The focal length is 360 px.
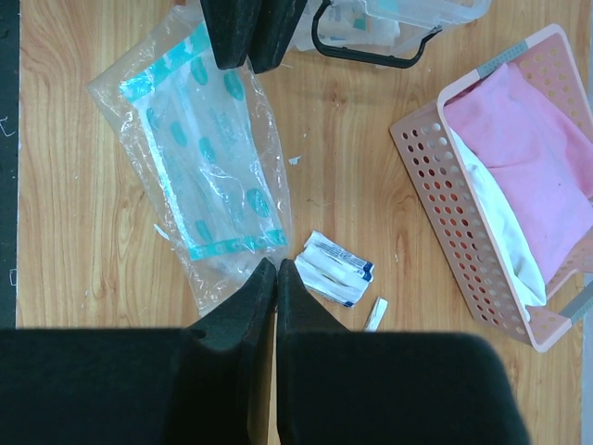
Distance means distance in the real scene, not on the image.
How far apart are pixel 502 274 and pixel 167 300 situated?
1.067 feet

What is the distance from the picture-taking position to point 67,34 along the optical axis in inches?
11.04

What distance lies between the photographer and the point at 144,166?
0.479 feet

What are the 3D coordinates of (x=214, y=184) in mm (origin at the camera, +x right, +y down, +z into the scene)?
(-31, -14, 141)

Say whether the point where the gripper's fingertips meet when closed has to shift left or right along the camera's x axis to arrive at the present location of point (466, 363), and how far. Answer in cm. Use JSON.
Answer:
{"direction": "right", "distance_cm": 2.2}

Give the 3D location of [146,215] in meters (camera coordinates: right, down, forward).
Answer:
(-0.124, -0.004, 0.304)

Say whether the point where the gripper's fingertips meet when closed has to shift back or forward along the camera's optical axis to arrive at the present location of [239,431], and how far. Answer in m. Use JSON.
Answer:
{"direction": "back", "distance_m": 0.085}

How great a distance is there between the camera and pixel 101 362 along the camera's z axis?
0.03 metres

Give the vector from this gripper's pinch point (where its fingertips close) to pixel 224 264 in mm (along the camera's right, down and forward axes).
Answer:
(-23, -1, 3)

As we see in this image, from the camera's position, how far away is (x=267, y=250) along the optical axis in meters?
0.14

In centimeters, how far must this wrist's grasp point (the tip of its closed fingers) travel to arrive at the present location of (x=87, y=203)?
21.3

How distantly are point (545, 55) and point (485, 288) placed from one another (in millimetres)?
274

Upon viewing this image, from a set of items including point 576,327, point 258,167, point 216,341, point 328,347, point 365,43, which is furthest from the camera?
point 576,327

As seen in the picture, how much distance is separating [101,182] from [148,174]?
0.17m

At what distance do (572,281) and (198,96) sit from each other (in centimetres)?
59.8

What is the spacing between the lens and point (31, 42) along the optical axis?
272mm

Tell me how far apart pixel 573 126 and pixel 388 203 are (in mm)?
239

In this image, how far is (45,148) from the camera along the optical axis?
0.28 metres

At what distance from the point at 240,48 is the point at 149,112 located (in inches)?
1.89

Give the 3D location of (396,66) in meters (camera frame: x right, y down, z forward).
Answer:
(0.091, -0.137, 0.319)

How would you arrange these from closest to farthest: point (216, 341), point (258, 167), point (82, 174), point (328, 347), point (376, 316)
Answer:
1. point (328, 347)
2. point (216, 341)
3. point (258, 167)
4. point (82, 174)
5. point (376, 316)

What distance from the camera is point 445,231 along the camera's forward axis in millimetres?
405

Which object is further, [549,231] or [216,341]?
[549,231]

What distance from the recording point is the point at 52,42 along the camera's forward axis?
0.907 ft

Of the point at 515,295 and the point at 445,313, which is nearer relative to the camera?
the point at 515,295

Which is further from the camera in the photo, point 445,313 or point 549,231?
point 445,313

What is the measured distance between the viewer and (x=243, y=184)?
139 millimetres
